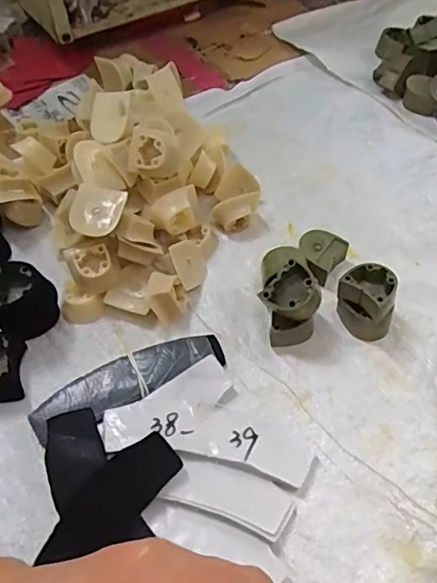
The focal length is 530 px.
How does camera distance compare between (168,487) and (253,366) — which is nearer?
(168,487)

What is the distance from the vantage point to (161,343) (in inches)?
17.99

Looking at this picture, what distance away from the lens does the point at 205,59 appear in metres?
0.74

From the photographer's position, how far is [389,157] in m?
0.60

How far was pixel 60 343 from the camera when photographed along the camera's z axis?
47.0cm

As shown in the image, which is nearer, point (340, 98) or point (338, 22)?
point (340, 98)

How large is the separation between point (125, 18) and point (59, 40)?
9.5cm

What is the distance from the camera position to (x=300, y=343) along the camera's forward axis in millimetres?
462

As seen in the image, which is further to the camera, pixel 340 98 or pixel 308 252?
pixel 340 98

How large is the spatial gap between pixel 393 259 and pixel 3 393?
37.5 centimetres

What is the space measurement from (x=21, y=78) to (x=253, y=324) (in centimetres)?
48.2

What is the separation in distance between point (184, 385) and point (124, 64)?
0.41 m

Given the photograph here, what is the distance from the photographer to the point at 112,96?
0.51 m

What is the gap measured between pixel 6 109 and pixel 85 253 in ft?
0.97

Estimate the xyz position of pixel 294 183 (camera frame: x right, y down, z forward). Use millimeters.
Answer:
(87, -122, 591)

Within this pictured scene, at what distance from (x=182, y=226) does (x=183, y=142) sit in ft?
0.26

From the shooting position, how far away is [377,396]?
425 mm

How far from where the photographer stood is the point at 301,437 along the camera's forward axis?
406mm

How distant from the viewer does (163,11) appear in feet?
2.45

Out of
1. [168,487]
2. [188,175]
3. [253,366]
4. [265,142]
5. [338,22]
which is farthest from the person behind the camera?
[338,22]

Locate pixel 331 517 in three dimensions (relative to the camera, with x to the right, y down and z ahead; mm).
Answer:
(82, 163, 371)

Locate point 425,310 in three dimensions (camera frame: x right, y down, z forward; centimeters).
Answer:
(19.4, 1.8, 47.7)

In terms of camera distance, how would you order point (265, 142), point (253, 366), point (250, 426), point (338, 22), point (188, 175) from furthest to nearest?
point (338, 22) → point (265, 142) → point (188, 175) → point (253, 366) → point (250, 426)
